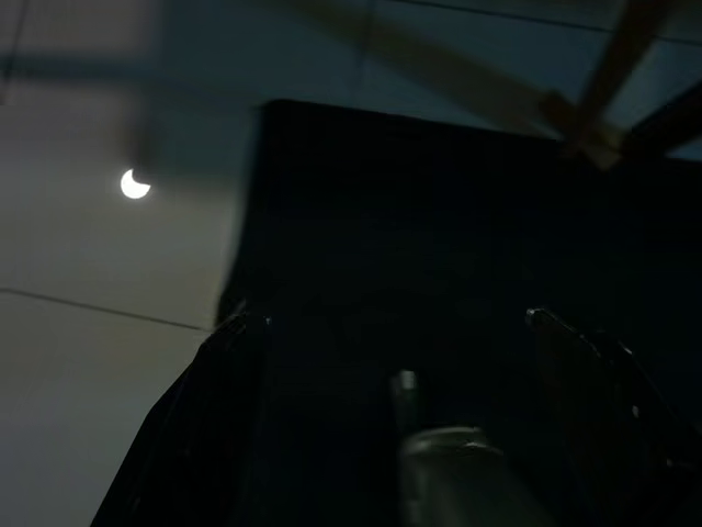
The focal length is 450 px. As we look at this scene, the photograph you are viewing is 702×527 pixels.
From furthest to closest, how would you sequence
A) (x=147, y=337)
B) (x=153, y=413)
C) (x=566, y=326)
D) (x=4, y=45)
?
(x=4, y=45) → (x=147, y=337) → (x=566, y=326) → (x=153, y=413)

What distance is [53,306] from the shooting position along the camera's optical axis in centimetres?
68.8

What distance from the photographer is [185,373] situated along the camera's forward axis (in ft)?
0.267

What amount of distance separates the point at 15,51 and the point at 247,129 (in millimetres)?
459

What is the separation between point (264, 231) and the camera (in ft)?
2.323

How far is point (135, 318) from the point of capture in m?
0.680

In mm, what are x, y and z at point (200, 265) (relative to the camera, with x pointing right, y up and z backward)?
(-245, -4, -693)

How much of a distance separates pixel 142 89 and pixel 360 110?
393 millimetres

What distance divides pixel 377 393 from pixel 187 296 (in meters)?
0.326

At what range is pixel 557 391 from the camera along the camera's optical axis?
0.096 m

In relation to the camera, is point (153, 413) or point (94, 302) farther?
point (94, 302)

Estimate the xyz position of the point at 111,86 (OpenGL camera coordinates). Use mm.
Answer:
(-439, 314, -789)

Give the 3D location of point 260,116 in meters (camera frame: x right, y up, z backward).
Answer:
(-0.161, 0.242, -0.740)

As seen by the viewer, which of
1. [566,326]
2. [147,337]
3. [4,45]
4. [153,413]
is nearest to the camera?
[153,413]

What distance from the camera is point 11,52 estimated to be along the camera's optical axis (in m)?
0.792

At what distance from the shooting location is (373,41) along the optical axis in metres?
0.745

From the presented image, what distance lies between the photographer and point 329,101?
0.737 metres

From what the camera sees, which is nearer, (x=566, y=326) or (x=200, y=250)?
(x=566, y=326)

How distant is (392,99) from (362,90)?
0.051 m

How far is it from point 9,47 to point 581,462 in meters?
1.058

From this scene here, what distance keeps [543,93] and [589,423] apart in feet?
2.458

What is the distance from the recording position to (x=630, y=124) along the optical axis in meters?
0.708

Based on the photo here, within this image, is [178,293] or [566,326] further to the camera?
[178,293]
